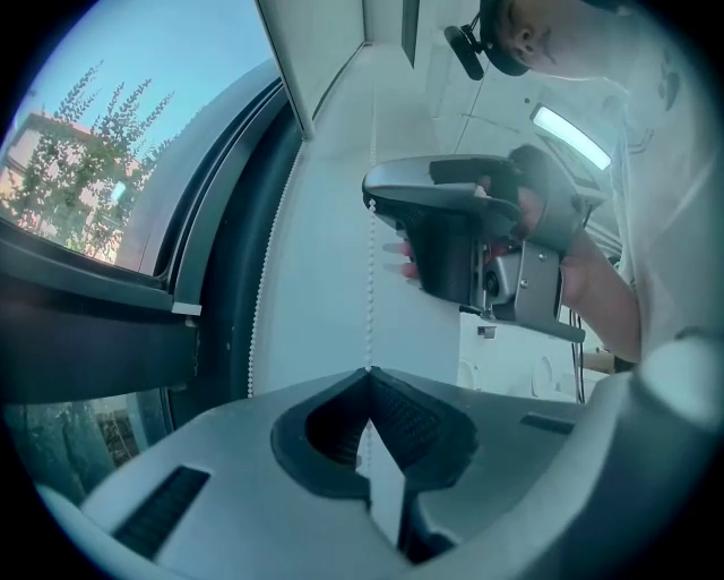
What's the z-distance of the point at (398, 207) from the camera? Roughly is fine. 11 centimeters
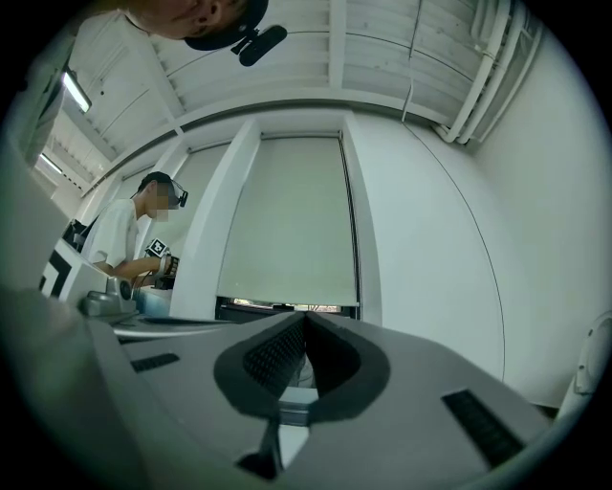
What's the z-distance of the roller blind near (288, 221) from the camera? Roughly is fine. 79 centimeters
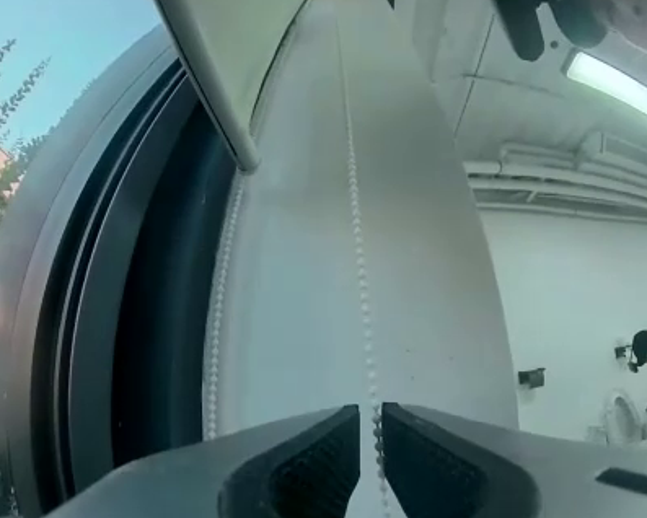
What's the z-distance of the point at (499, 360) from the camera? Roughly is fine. 13 centimeters
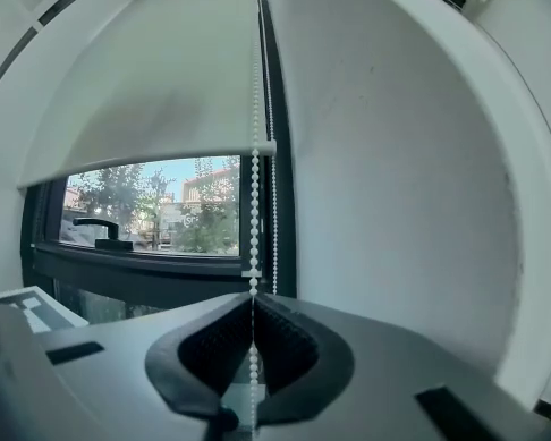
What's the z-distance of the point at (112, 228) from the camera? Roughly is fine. 30 centimeters
